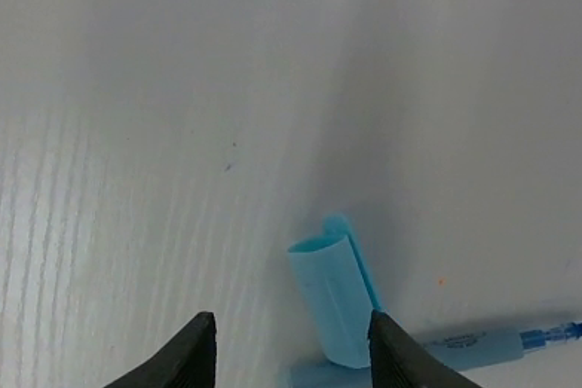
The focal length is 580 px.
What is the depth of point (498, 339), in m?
0.191
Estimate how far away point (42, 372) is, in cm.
18.9
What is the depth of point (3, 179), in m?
0.176
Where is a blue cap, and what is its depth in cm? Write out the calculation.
Location: (328, 268)
Edges: (309, 306), (371, 282)
Apparent size = sqrt((371 - 309)^2 + (306 - 282)^2) = 66 px
Real size: about 2.1 cm
Distance = focal length * real size / apparent size = 580 * 2.1 / 66 = 18.5 cm
